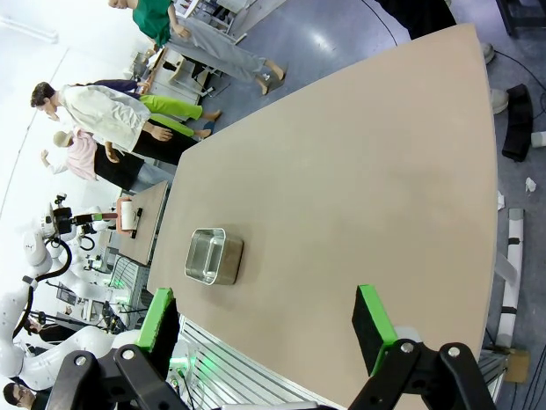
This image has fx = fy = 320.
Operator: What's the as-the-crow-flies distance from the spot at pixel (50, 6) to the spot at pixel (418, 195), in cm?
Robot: It comes to 539.5 centimeters.
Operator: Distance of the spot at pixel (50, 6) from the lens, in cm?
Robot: Looks like 322.5 centimeters.
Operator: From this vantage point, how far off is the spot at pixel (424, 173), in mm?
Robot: About 399 millimeters from the camera.
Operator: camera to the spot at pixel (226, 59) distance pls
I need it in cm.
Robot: About 242.7 centimeters.
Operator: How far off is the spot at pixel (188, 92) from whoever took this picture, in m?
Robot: Around 4.450 meters.
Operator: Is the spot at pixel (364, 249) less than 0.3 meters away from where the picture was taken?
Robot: No
